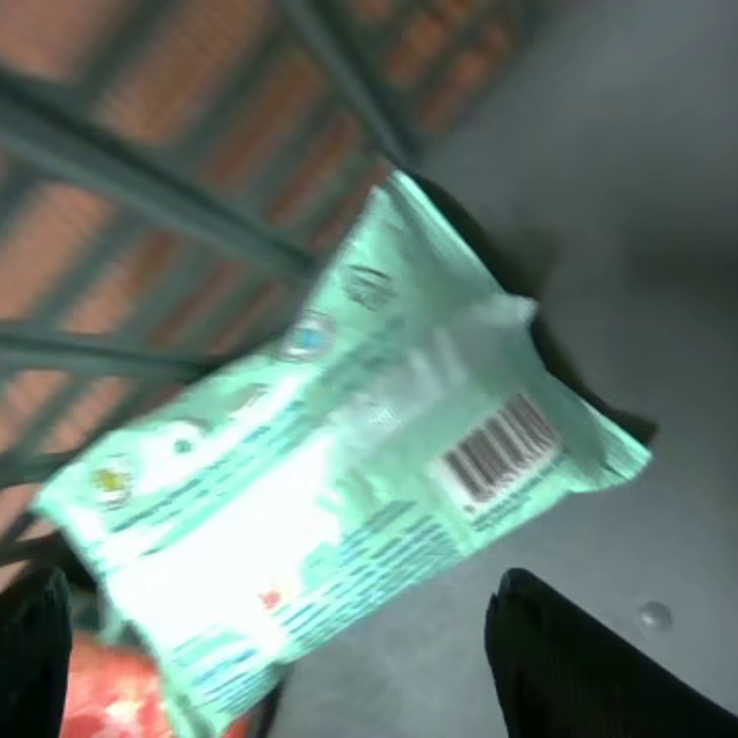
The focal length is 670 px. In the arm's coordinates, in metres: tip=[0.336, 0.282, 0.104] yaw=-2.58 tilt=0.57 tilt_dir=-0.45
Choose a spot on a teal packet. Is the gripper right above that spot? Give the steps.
Teal packet: at (341, 464)
Where the gripper would land: (344, 534)
Offset right in the image: about 0.000 m
Offset up in the image: about 0.014 m
Image right, in the arm's axes = (cos(yaw), sin(yaw)) = (cos(-2.58), sin(-2.58)) = (-0.846, -0.533)
Image up, in the arm's axes = (-sin(yaw), cos(yaw)) = (0.533, -0.846)
Move = offset right * image right + offset up * image up = 0.000 * (-0.846, -0.533) + 0.014 * (0.533, -0.846) = (0.007, -0.012) m
New position = tip + move = (0.336, 0.282) + (0.007, -0.012) = (0.343, 0.270) m
Length of the move = sqrt(0.007^2 + (-0.012)^2) = 0.014 m
Lined up (within 0.02 m)? 0.014 < 0.02, so yes
